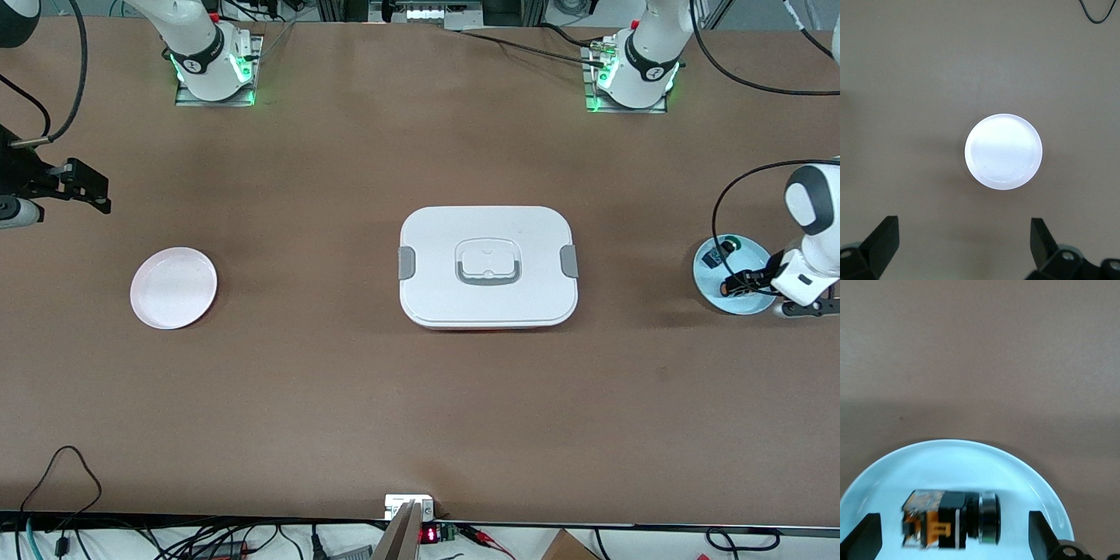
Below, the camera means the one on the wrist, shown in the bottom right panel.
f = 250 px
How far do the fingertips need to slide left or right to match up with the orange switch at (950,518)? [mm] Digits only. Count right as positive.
-4
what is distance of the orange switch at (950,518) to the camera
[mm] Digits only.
165
